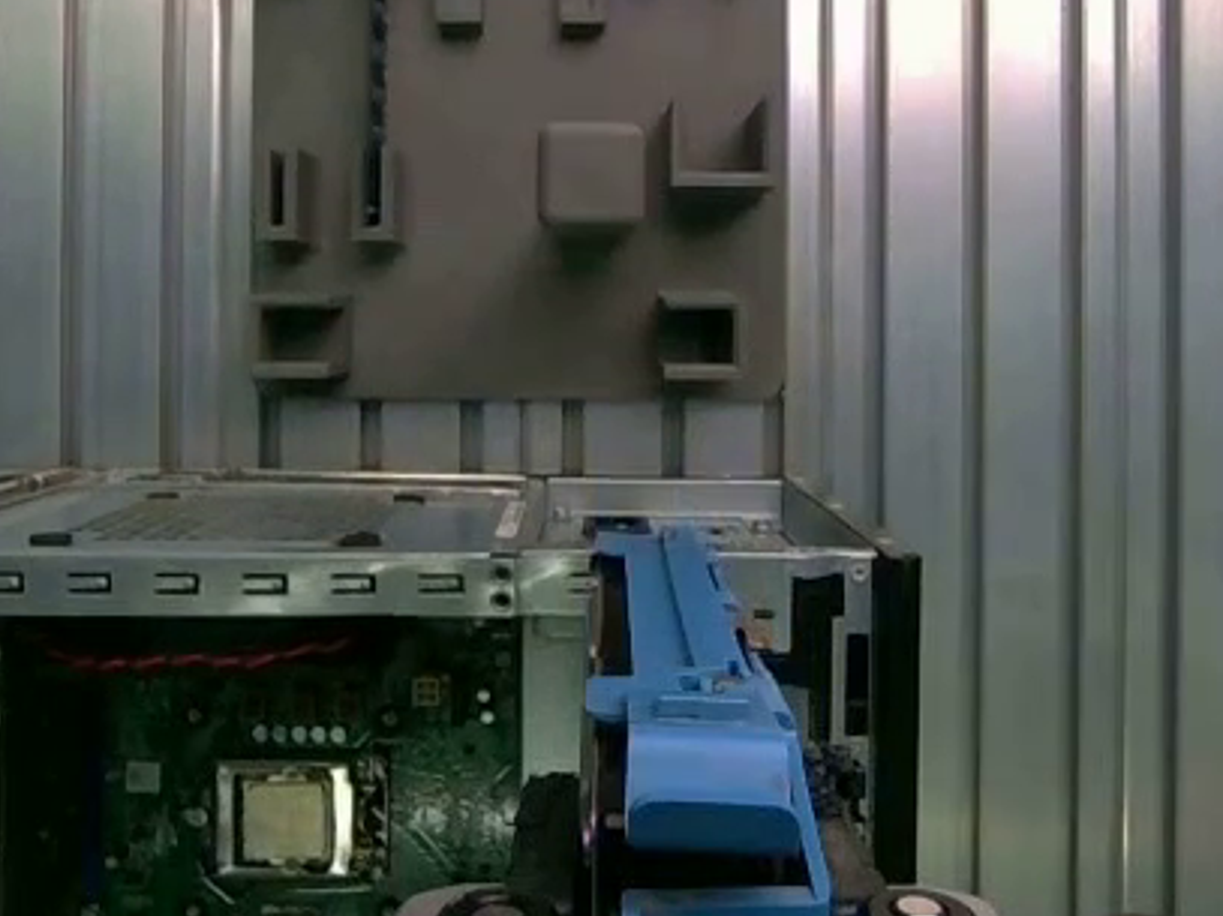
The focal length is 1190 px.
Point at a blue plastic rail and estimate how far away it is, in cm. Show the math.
Location: (692, 728)
Endpoints: (626, 796), (803, 776)
Size in pixels = √((803 - 626)² + (796 - 776)²) = 178 px
True size ≈ 1.9 cm
Depth = focal length · true size / size in pixels = 1190 · 1.9 / 178 = 12.7 cm
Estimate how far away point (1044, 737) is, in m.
0.470
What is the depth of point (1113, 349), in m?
0.470
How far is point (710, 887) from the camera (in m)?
0.119
